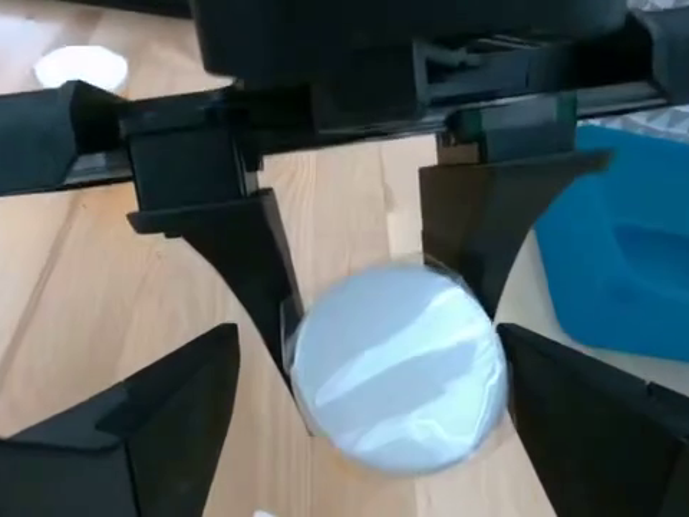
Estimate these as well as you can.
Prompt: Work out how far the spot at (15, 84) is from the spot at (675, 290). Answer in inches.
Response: The distance is about 16.7 in.

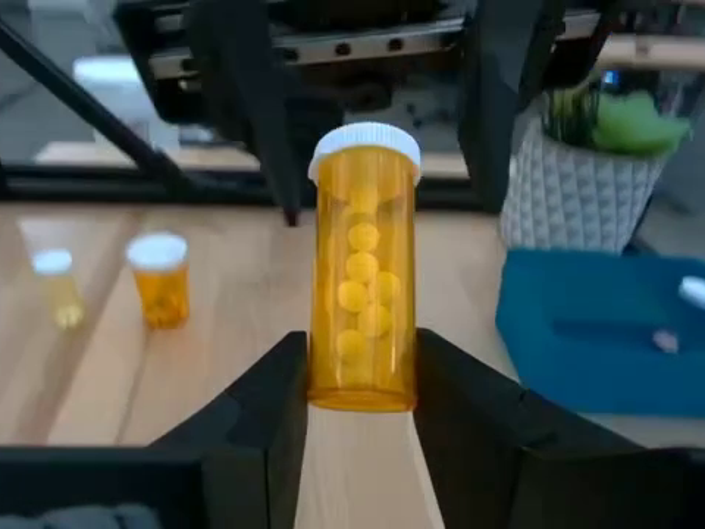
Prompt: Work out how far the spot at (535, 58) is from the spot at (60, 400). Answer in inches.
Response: The distance is about 13.4 in.

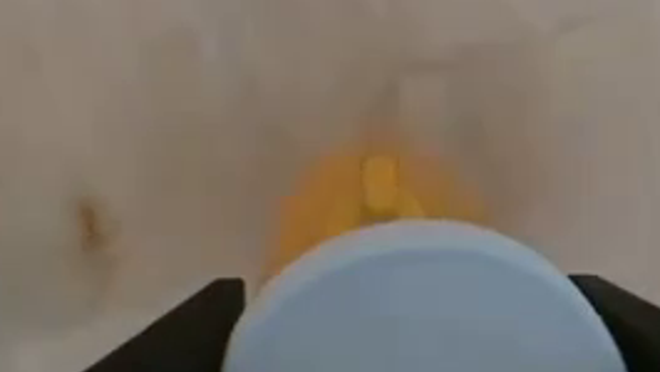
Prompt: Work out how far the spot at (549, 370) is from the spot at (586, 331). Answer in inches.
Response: The distance is about 0.2 in.

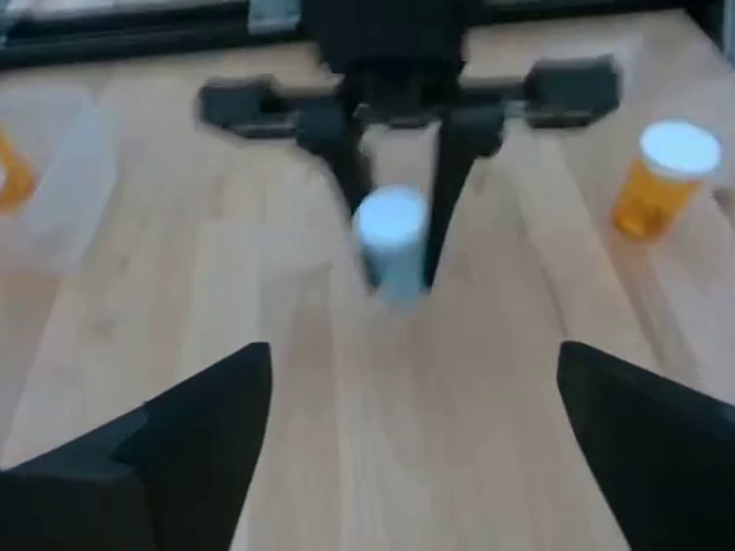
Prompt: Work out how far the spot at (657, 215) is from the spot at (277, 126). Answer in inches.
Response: The distance is about 9.8 in.

